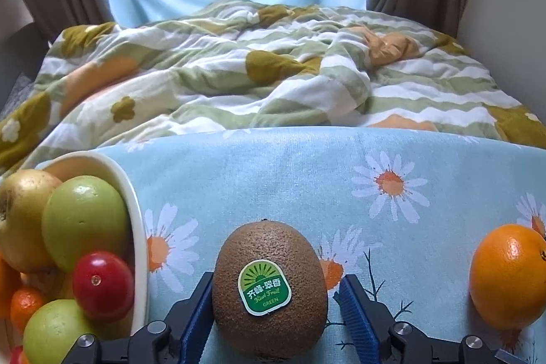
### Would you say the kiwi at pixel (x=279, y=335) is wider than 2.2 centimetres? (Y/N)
Y

